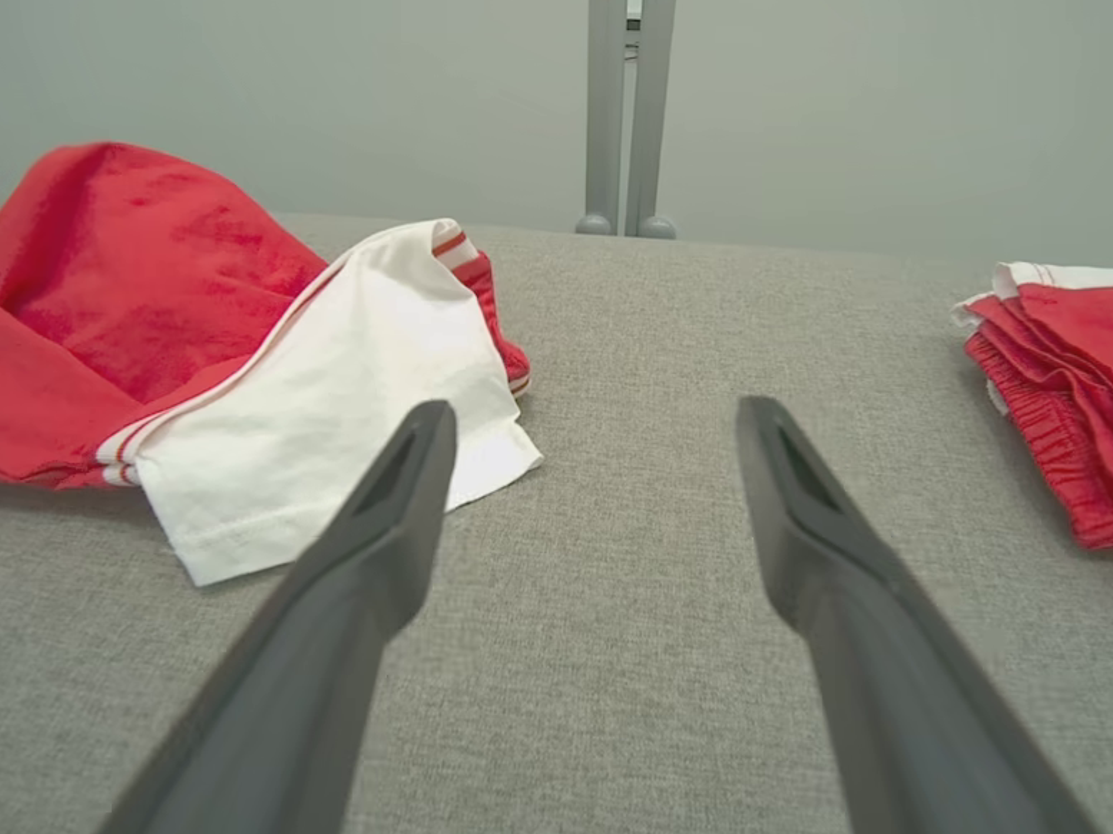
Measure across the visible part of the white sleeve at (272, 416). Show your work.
True span ≈ 13.5 cm
Opposite edges: (106, 471), (493, 345)
Span in the image = sqrt((493 - 106)^2 + (471 - 345)^2) = 407 px
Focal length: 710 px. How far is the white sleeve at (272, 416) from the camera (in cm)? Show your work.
Depth = focal length * true span / span in the image = 710 * 13.5 / 407 = 23.6 cm
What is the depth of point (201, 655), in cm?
20.9
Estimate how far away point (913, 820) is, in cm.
5.6
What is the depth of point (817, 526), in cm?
8.1
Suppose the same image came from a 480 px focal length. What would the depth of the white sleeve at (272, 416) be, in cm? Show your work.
Depth = focal length * true span / span in the image = 480 * 13.5 / 407 = 15.9 cm
